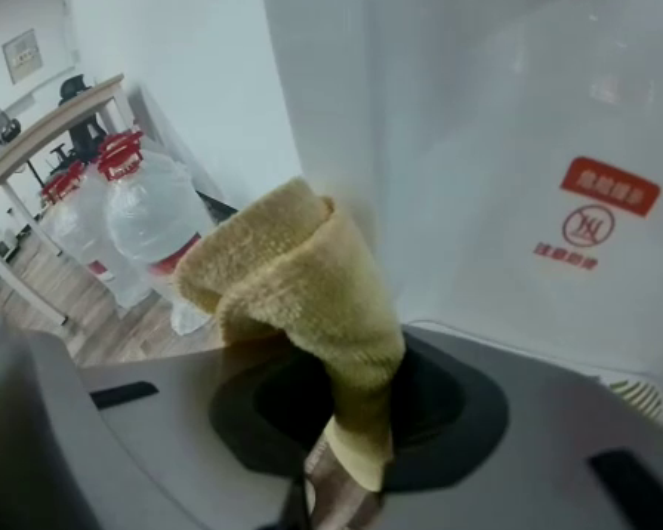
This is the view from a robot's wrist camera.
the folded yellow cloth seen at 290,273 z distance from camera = 7.4 cm.
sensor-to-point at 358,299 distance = 7.9 cm.
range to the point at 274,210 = 7.6 cm.
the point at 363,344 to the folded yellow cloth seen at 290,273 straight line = 3.6 cm.
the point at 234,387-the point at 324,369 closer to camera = The point at 234,387.
